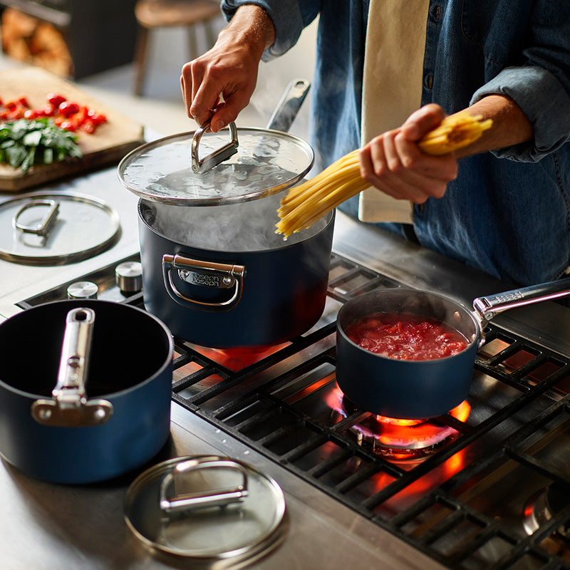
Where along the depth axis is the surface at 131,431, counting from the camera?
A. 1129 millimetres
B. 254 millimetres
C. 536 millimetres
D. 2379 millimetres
A
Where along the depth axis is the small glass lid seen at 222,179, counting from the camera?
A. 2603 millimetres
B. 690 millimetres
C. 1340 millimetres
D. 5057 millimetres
C
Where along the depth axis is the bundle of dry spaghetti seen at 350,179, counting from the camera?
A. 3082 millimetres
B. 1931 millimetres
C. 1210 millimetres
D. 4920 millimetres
C
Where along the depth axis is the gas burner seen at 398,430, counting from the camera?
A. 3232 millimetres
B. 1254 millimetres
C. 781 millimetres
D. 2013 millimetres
B
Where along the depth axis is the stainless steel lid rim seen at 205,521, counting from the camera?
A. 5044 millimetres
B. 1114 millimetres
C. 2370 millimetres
B
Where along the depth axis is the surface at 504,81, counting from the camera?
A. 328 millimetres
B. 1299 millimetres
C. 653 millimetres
B
